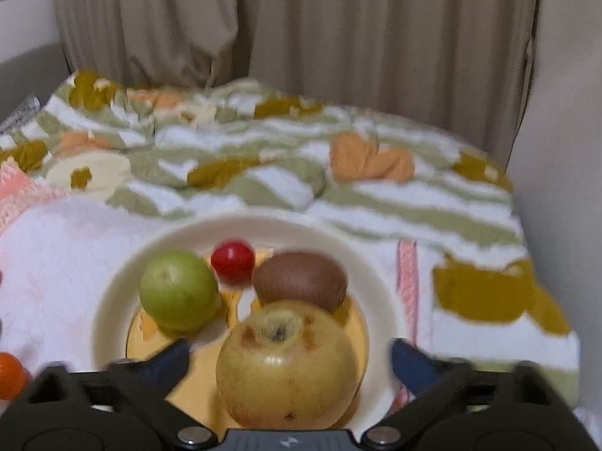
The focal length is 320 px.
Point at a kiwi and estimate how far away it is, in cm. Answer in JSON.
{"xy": [300, 280], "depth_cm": 19.8}
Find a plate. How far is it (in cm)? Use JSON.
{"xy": [377, 280], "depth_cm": 21.1}
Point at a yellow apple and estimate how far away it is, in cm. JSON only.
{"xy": [286, 367], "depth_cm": 13.0}
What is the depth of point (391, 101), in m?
1.11
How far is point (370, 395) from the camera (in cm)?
16.5
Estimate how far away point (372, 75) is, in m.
1.05
